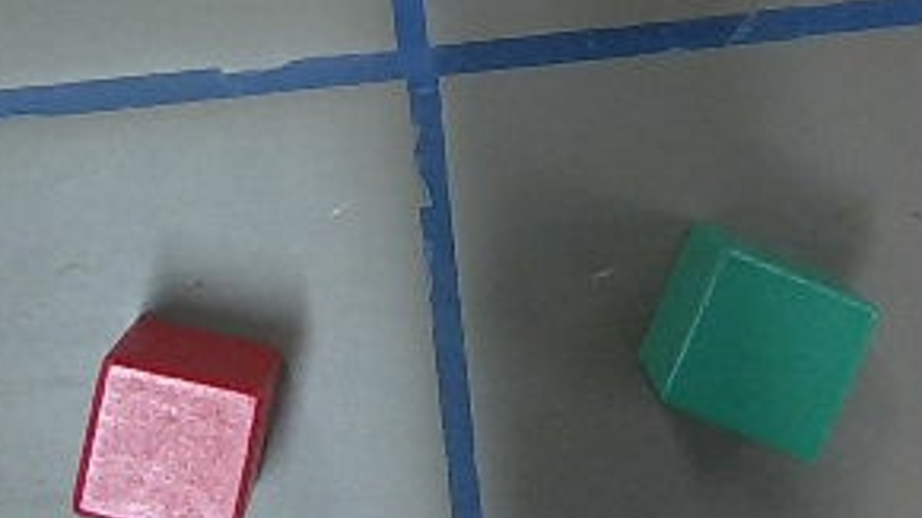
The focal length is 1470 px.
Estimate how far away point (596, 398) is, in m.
0.479
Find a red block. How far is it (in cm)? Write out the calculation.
Position in the image: (182, 392)
Endpoints: (94, 410), (262, 448)
Size in the image = √((262 − 94)² + (448 − 410)²) = 172 px
Actual size ≈ 5.0 cm
Depth = focal length × actual size / size in the image = 1470 × 5.0 / 172 = 42.7 cm
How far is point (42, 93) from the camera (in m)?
0.473
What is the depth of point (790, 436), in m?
0.429
